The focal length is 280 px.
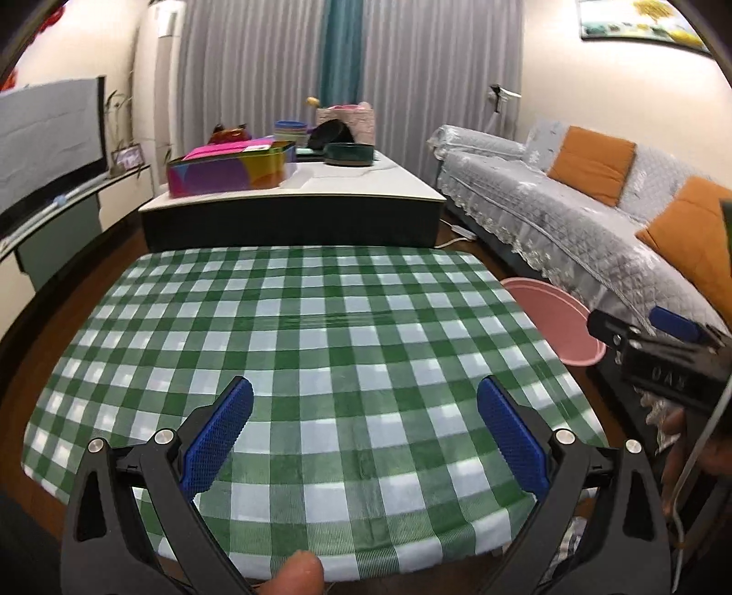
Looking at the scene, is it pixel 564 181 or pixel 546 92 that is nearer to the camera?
pixel 564 181

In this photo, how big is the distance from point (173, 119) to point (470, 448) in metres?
2.339

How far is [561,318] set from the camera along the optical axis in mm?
505

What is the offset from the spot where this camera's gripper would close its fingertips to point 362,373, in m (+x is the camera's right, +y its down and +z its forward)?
(-0.004, 0.039, 0.143)

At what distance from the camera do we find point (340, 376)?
26.7 centimetres

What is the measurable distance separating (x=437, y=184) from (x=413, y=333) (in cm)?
174.9

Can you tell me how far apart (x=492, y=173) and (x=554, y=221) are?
47.3cm

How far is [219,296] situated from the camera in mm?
356

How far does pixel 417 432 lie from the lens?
0.726 ft

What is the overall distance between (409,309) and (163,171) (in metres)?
2.010

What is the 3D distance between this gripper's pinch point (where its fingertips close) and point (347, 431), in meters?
0.118

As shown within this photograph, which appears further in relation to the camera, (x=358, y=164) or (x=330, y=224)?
(x=358, y=164)

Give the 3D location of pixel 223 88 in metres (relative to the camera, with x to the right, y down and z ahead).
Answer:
(-1.126, -1.651, 1.529)

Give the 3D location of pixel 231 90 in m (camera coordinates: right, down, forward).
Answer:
(-1.054, -1.624, 1.564)

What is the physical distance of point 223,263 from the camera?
0.432m

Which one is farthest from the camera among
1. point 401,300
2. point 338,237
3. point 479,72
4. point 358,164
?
point 479,72

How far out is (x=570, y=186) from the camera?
113.3 centimetres

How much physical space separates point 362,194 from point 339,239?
91 mm

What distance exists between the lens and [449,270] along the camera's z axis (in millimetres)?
461

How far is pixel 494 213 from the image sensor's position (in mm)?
1125

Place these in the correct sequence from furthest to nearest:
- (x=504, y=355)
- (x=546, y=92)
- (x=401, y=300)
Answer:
1. (x=546, y=92)
2. (x=401, y=300)
3. (x=504, y=355)

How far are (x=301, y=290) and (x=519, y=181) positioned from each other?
1.009m

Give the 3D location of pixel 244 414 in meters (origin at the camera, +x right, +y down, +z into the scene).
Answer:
(-0.049, 0.046, 0.098)

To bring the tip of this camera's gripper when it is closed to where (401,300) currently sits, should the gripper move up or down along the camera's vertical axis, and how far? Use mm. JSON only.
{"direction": "up", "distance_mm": 32}

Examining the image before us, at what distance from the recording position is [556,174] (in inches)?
47.92

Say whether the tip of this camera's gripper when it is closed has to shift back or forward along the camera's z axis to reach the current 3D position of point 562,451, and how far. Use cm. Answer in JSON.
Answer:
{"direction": "back", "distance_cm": 7.4}
